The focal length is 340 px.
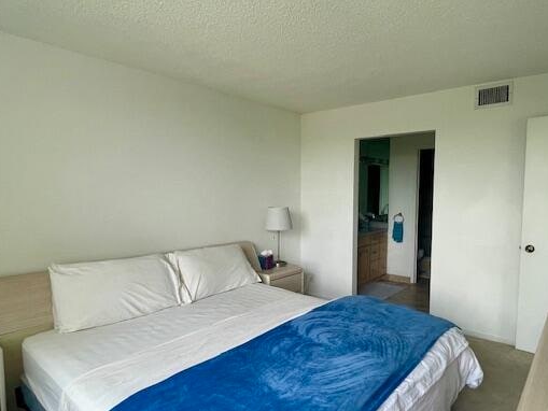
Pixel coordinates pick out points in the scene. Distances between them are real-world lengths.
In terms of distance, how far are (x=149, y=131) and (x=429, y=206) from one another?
5302 millimetres

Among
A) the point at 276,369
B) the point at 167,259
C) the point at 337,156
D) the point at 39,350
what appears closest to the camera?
the point at 276,369

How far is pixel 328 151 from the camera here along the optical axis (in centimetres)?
441

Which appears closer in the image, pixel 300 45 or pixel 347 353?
pixel 347 353

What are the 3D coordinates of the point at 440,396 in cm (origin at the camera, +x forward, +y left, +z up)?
(177, -90, -103)

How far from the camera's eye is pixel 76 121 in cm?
263

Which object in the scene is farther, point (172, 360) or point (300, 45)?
point (300, 45)

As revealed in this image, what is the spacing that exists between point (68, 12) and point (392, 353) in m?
2.59

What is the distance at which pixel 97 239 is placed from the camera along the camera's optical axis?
274 centimetres

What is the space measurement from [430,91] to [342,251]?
2037 mm

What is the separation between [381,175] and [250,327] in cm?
475

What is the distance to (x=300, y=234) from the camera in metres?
4.71

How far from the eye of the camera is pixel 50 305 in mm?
2355

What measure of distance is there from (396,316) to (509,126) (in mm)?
2192

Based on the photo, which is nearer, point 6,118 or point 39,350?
point 39,350

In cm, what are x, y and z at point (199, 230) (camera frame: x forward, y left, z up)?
(345, 74, -26)

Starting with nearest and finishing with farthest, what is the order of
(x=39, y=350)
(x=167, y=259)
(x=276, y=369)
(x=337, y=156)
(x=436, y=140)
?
(x=276, y=369) → (x=39, y=350) → (x=167, y=259) → (x=436, y=140) → (x=337, y=156)

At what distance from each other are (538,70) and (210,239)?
3.32m

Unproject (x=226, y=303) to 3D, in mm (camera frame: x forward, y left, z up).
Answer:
(2692, 370, -781)

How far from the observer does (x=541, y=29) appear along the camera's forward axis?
2.17 metres

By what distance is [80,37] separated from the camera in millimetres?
2377

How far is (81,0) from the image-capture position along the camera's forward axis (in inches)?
76.3

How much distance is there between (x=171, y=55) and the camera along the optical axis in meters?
2.65
